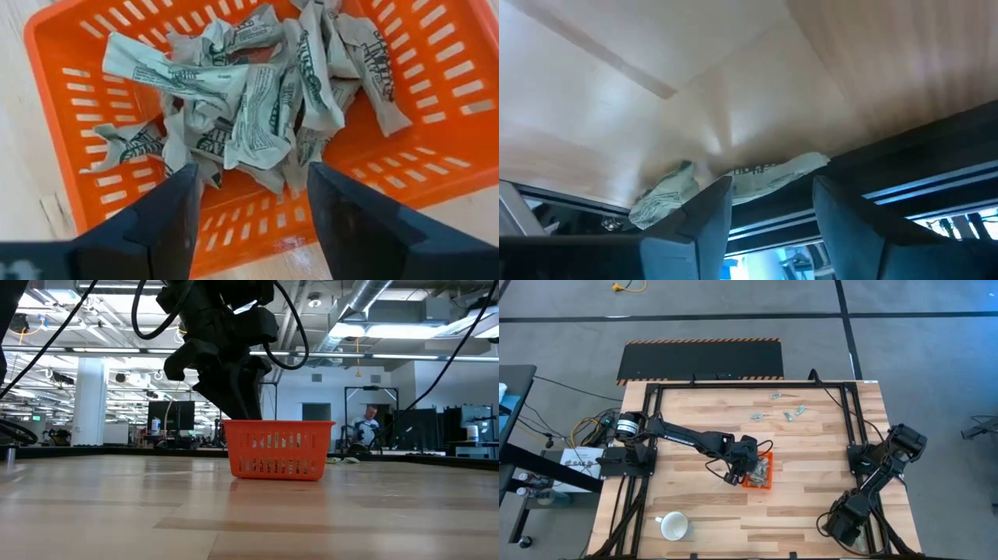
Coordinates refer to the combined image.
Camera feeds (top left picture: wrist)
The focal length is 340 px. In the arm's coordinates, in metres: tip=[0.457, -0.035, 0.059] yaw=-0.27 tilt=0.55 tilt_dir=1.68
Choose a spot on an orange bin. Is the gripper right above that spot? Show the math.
Orange bin: pixel (476, 84)
Where the gripper would land: (269, 177)
Error right in the image ≈ 0.072 m
Error up in the image ≈ 0.031 m
Image right, in the arm's axes = (cos(yaw), sin(yaw)) = (cos(-0.27), sin(-0.27)) = (0.964, -0.267)
Image up, in the arm's axes = (-sin(yaw), cos(yaw)) = (0.267, 0.964)
Move = error right × image right + error up × image up = 0.072 × (0.964, -0.267) + 0.031 × (0.267, 0.964) = (0.078, 0.011) m
Target = tip + move = (0.457, -0.035) + (0.078, 0.011) = (0.535, -0.024) m
Length of the move = √(0.078² + 0.011²) = 0.079 m
Lined up (within 0.02 m)? 0.079 ≥ 0.02, so no
